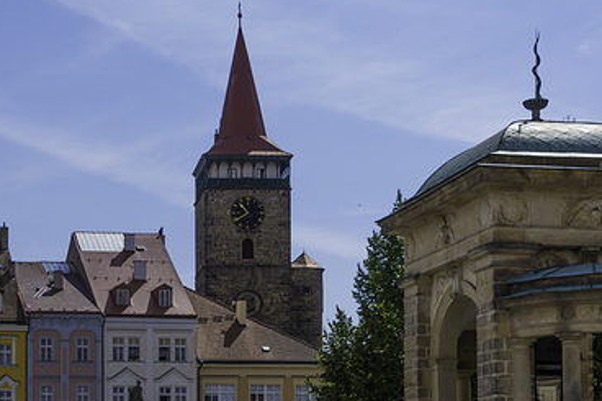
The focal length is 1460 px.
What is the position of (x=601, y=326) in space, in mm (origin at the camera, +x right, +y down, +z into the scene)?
(4393, 1846, 21531)

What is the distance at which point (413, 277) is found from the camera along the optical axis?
26.2 metres

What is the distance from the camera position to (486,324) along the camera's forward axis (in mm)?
22776

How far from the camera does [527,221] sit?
22.9m

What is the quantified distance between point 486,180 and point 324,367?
22290 millimetres

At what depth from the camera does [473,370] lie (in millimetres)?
26907

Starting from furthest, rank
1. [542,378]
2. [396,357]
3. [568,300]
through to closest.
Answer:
[396,357], [542,378], [568,300]

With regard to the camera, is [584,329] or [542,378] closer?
[584,329]

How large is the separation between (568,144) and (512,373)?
155 inches

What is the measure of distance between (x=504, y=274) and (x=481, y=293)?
21.8 inches

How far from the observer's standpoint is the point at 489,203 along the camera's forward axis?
74.9ft

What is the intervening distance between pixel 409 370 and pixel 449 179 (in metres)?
4.07

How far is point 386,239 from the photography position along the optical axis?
45.9 meters

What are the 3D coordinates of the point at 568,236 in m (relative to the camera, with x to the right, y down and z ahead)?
(4.18, 0.57, 23.04)

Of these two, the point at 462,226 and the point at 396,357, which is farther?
the point at 396,357

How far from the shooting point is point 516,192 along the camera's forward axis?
22829 millimetres

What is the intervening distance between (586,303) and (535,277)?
93 centimetres

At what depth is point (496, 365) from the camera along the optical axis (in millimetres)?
22525

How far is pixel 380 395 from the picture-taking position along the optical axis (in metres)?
41.7

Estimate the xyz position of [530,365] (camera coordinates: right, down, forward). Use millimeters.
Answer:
(3545, 2551, 22637)

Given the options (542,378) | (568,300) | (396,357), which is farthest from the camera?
(396,357)

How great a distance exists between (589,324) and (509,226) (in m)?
2.12

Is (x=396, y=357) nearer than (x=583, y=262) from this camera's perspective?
No
